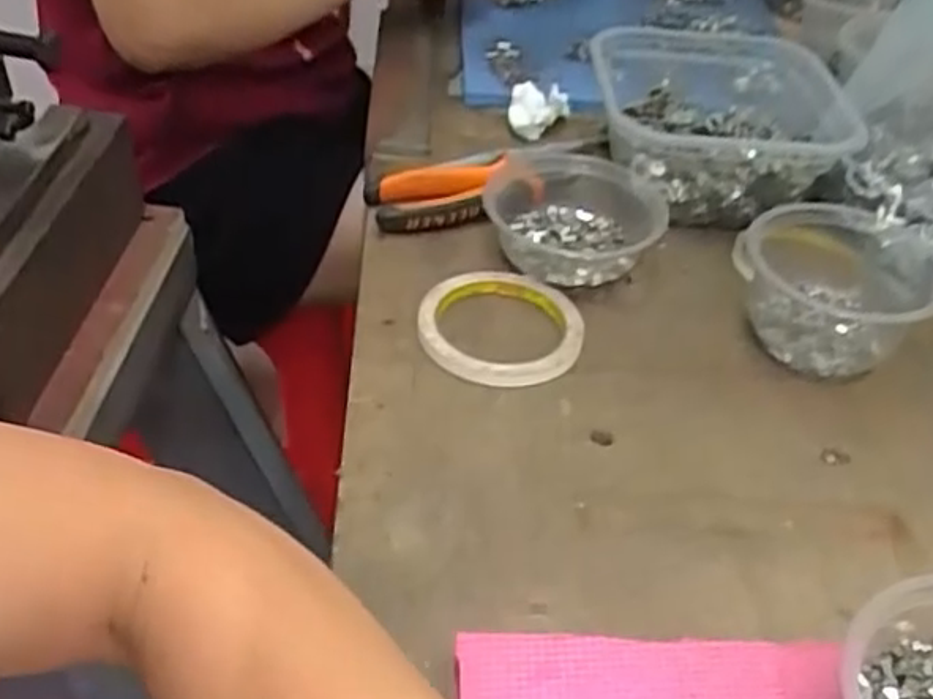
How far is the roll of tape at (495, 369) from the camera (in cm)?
56.0
